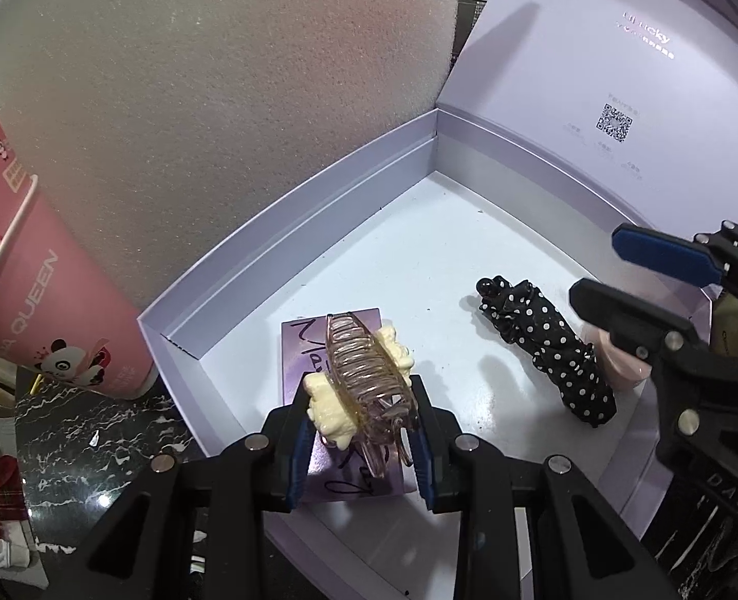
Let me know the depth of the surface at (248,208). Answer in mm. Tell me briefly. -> Looks like 170 mm.
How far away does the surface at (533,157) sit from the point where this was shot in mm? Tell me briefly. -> It's about 157 mm away.
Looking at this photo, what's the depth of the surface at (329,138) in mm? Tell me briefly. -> It's roughly 163 mm from the lens.
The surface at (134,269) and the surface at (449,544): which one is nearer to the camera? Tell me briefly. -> Going with the surface at (449,544).
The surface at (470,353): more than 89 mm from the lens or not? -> yes
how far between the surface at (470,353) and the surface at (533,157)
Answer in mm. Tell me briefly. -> About 122 mm apart.
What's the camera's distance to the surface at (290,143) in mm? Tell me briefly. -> 153 mm from the camera.
